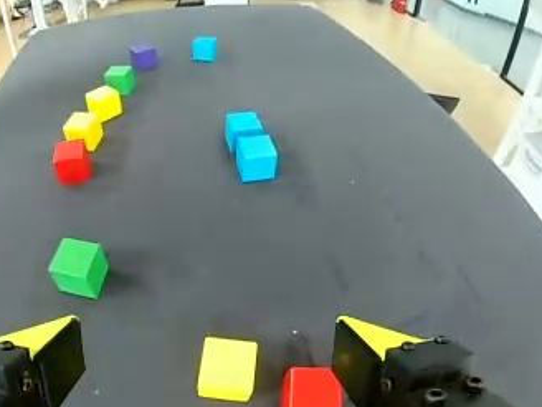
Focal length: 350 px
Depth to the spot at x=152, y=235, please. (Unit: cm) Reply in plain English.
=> The spot at x=152, y=235 is at a depth of 26.5 cm.
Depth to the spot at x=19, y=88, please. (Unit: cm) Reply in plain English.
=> The spot at x=19, y=88 is at a depth of 41.2 cm.
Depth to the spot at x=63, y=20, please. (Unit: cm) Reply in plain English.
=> The spot at x=63, y=20 is at a depth of 264.7 cm.
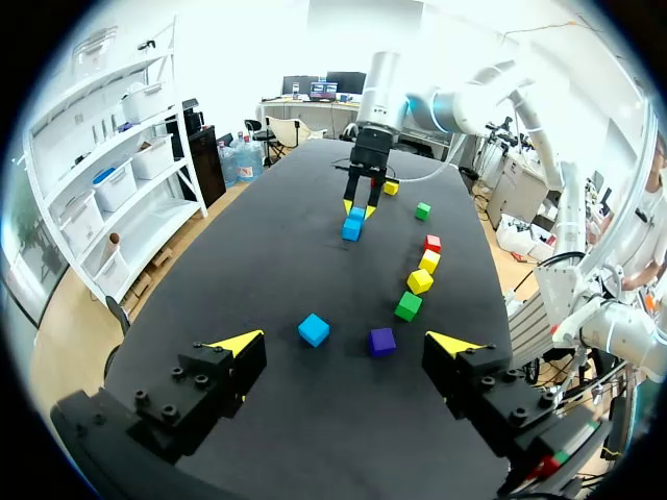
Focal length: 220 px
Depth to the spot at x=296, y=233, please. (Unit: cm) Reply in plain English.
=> The spot at x=296, y=233 is at a depth of 44.9 cm.
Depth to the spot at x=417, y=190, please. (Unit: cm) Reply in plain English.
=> The spot at x=417, y=190 is at a depth of 63.3 cm.
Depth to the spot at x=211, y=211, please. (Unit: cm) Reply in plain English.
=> The spot at x=211, y=211 is at a depth of 169.2 cm.
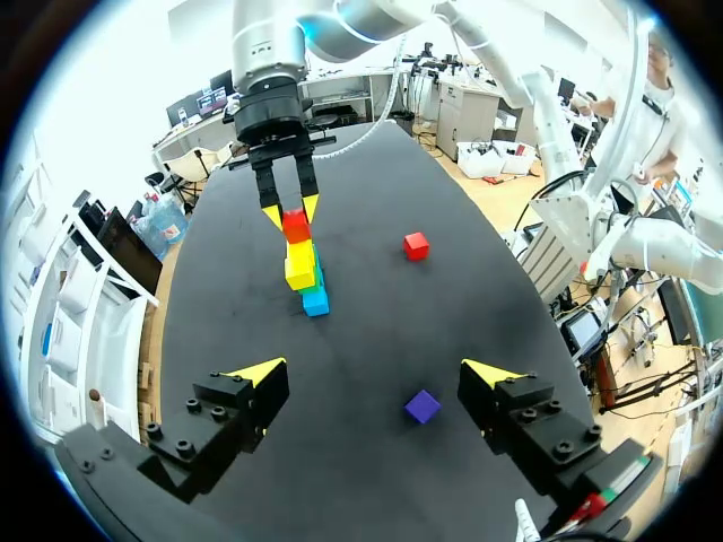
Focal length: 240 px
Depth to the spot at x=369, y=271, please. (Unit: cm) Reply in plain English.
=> The spot at x=369, y=271 is at a depth of 37.7 cm.
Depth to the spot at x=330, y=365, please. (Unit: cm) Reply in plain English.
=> The spot at x=330, y=365 is at a depth of 29.6 cm.
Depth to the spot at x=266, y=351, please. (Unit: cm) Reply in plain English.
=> The spot at x=266, y=351 is at a depth of 30.7 cm.
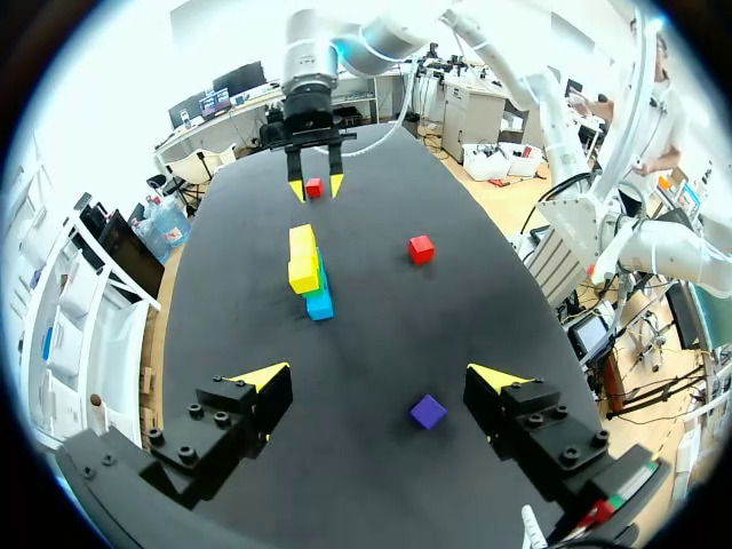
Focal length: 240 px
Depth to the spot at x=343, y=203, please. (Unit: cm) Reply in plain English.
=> The spot at x=343, y=203 is at a depth of 48.3 cm.
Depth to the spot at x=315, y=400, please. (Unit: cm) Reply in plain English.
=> The spot at x=315, y=400 is at a depth of 27.2 cm.
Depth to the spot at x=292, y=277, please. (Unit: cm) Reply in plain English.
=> The spot at x=292, y=277 is at a depth of 27.1 cm.
